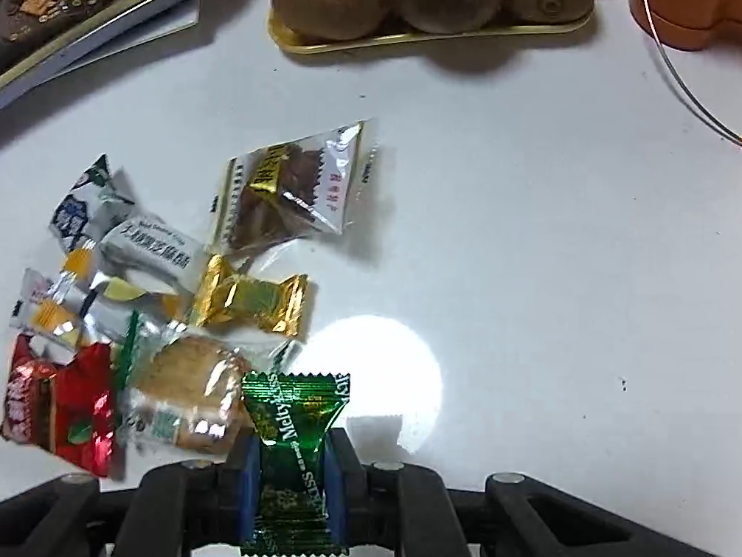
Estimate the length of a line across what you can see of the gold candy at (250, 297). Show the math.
Actual size ≈ 5.0 cm
Edge pixels: (198, 288), (304, 308)
Size in the image = √((304 - 198)² + (308 - 288)²) = 108 px
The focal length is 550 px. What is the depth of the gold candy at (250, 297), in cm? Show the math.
Depth = focal length · actual size / size in the image = 550 · 5.0 / 108 = 25.5 cm
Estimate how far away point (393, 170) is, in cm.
26.0
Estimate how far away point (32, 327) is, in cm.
28.2
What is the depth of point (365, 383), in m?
0.236
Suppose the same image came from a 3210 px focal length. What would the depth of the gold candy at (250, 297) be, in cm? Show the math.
Depth = focal length · actual size / size in the image = 3210 · 5.0 / 108 = 148.6 cm
